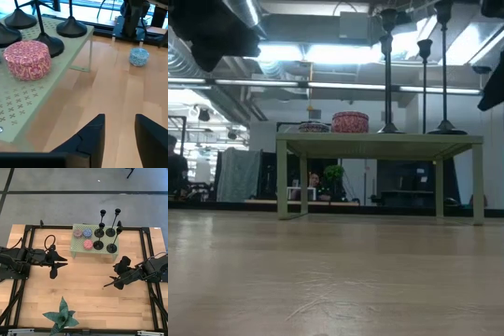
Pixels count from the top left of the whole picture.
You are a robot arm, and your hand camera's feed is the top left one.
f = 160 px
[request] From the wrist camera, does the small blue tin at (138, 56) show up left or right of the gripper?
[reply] right
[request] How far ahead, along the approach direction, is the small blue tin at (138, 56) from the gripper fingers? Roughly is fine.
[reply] about 42 centimetres
